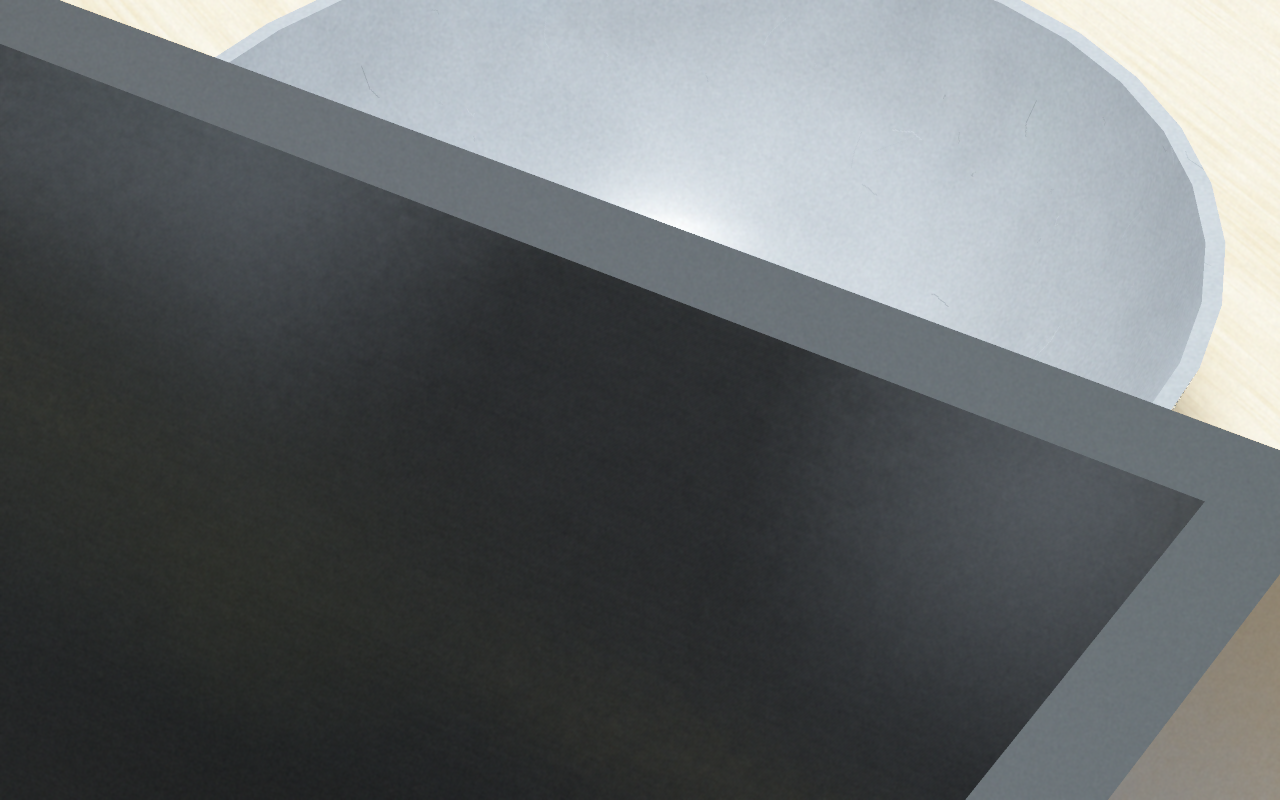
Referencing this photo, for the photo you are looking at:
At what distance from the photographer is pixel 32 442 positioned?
412 millimetres

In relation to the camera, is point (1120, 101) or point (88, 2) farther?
point (88, 2)

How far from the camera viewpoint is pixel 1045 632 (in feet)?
1.085

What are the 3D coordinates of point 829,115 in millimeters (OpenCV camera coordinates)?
(33, -49, 605)

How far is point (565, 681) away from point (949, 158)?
23.5 centimetres

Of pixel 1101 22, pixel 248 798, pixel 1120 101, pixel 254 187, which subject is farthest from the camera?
pixel 1101 22

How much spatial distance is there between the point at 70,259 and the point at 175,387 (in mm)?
18

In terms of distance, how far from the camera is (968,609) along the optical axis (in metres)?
0.335

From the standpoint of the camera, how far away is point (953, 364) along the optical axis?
325 mm

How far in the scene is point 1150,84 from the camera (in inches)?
25.85

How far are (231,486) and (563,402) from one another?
0.057m

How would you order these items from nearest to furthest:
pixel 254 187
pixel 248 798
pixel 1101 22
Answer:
1. pixel 254 187
2. pixel 248 798
3. pixel 1101 22

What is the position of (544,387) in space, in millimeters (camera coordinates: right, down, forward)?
(-10, -1, 353)

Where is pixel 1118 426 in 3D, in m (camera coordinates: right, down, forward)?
(0.043, 0.002, 0.318)

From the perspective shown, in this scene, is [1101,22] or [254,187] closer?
[254,187]

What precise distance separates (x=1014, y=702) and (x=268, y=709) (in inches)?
4.37

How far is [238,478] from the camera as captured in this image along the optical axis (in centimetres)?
39.2

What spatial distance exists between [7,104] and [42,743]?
106 millimetres

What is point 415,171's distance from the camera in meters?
0.352

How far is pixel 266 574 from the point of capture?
0.400 m

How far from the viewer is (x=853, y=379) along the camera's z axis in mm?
326

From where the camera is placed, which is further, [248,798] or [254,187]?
[248,798]
